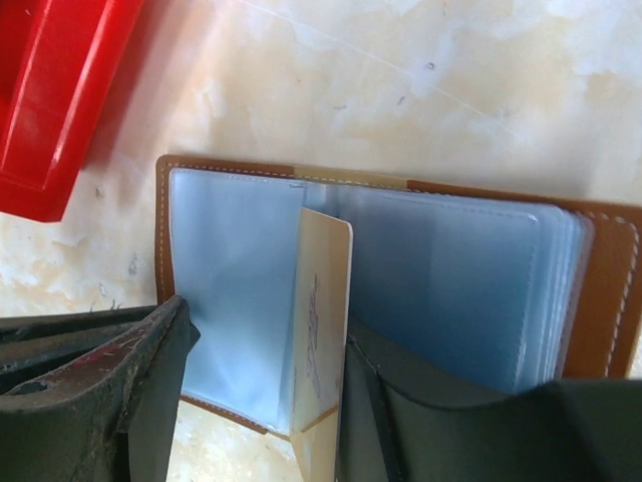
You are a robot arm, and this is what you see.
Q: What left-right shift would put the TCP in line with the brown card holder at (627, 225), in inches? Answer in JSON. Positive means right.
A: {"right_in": 3.8}
